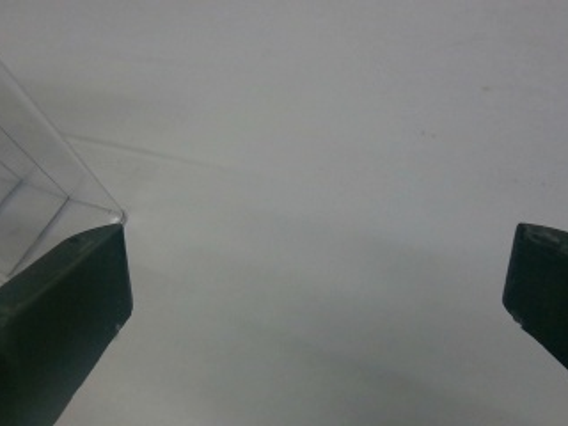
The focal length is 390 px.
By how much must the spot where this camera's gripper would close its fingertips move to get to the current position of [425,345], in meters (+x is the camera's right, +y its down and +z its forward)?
(0.049, 0.045, 0.042)

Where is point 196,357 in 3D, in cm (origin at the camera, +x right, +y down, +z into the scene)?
(-3.7, 6.2, 16.3)

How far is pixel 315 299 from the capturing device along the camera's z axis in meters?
0.17

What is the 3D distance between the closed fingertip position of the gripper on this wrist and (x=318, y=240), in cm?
7.5

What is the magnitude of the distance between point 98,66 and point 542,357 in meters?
0.33

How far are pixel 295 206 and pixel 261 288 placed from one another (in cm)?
4.7

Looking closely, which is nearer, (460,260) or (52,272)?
(52,272)

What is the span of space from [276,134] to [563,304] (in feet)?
0.58

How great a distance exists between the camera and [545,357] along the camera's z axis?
147mm

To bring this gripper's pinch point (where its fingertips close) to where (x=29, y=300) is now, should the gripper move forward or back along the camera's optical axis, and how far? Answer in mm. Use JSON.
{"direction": "back", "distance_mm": 55}

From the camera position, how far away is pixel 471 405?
141 millimetres

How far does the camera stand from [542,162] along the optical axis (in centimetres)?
19.5

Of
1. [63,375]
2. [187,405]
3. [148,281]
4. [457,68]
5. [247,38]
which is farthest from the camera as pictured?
[247,38]

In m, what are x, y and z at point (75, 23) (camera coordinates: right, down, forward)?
(-0.187, -0.170, 0.341)

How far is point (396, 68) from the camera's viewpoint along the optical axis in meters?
0.25

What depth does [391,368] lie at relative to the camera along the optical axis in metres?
0.15

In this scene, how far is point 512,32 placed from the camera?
253mm

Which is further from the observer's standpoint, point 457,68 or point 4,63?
point 4,63

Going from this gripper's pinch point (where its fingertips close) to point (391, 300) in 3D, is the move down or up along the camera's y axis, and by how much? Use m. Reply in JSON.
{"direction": "down", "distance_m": 0.029}

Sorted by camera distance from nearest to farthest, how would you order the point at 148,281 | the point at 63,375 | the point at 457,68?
the point at 63,375 → the point at 148,281 → the point at 457,68

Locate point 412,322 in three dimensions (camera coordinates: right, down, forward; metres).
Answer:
(0.053, 0.045, 0.160)

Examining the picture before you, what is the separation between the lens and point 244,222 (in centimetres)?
19.7

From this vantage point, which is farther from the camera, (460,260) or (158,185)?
(158,185)

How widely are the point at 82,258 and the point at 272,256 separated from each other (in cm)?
12.0

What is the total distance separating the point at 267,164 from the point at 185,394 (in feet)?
0.40

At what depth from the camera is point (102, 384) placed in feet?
0.53

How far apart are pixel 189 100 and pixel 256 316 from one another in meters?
0.16
